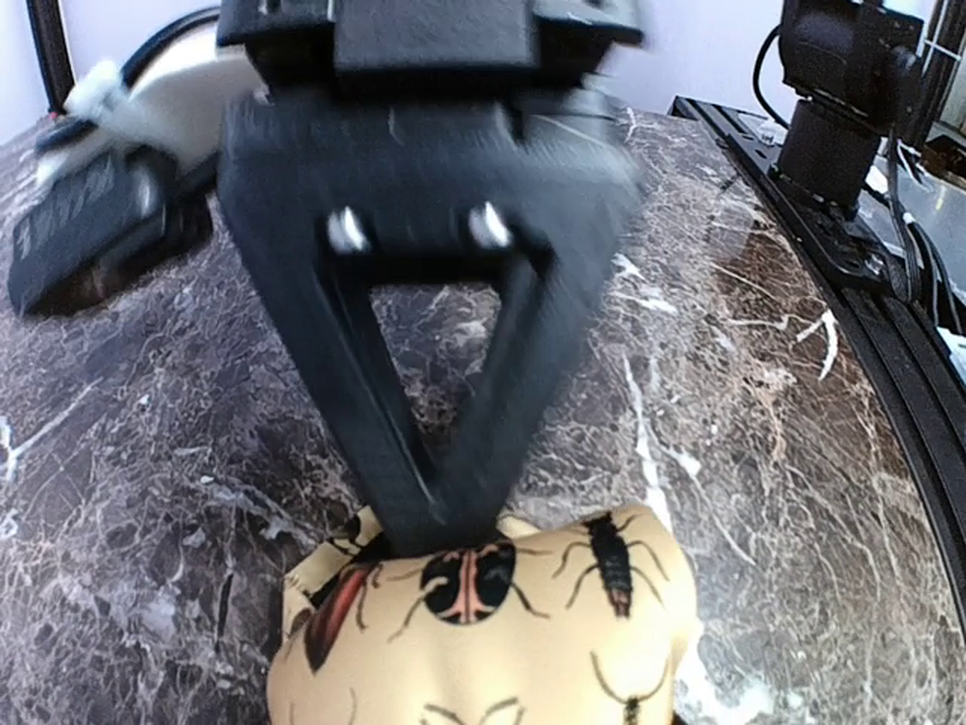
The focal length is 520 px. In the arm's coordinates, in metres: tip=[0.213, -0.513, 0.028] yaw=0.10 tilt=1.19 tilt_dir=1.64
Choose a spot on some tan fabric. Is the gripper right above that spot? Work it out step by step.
Tan fabric: at (510, 633)
Where the gripper would land: (482, 639)
Gap right in the picture ~ 0.000 m
Gap up in the picture ~ -0.010 m
Picture right, in the arm's axes = (cos(yaw), sin(yaw)) = (cos(0.10), sin(0.10)) = (0.995, 0.100)
Picture up, in the arm's axes = (-sin(yaw), cos(yaw)) = (-0.100, 0.995)
Move = gap right * picture right + gap up * picture up = 0.000 * (0.995, 0.100) + (-0.010) * (-0.100, 0.995) = (0.001, -0.010) m
Goal = tip + move = (0.213, -0.513) + (0.001, -0.010) = (0.214, -0.523) m
Length of the move = sqrt(0.001**2 + (-0.010)**2) = 0.010 m
Lined up (within 0.02 m)? 0.010 < 0.02, so yes
